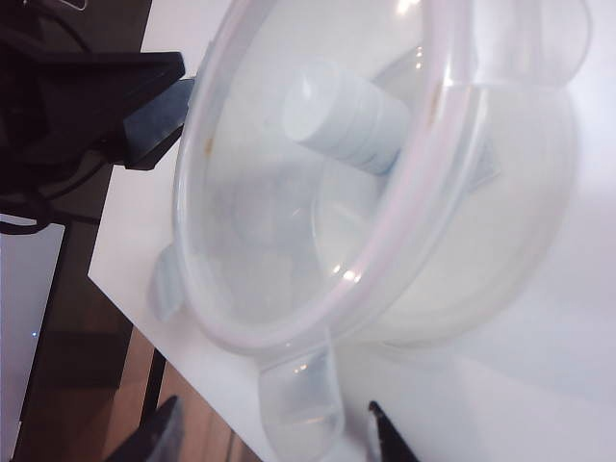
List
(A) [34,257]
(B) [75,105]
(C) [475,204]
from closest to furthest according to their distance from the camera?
(C) [475,204] < (B) [75,105] < (A) [34,257]

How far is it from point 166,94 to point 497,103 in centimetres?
17.2

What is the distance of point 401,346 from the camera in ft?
0.621

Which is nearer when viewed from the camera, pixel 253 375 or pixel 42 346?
pixel 253 375

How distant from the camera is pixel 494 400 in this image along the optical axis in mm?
155

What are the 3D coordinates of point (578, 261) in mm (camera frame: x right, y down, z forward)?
(85, 10, 141)

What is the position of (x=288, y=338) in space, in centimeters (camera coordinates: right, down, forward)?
(-0.7, 3.1, 12.7)

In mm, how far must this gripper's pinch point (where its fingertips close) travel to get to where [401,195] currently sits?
53

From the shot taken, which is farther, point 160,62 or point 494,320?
point 160,62

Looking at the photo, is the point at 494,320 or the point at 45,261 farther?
the point at 45,261

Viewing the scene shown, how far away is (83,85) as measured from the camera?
20.4cm

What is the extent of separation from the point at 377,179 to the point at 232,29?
9.5 cm

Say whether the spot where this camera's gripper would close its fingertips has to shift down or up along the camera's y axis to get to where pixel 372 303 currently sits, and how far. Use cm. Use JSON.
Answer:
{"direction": "up", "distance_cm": 1.9}

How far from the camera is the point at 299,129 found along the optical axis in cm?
15.0

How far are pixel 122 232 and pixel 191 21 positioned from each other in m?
0.270

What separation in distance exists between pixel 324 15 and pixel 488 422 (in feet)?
0.560

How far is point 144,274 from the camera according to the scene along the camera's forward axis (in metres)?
0.468

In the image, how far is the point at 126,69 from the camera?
0.676 ft

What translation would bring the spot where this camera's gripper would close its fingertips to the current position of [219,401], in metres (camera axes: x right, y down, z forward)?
(-0.055, 0.081, 0.205)

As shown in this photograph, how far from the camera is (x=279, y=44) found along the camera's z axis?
191 mm

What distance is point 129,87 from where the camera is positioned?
0.674 feet

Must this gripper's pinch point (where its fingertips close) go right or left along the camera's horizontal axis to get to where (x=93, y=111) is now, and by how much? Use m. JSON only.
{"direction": "left", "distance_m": 0.092}

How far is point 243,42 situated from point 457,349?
0.509 ft

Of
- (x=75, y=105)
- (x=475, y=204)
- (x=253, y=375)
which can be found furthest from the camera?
(x=253, y=375)

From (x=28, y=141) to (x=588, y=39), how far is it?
0.232 meters

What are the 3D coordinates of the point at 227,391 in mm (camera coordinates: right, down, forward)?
(-58, 109, 295)

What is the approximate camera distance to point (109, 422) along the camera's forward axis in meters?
2.607
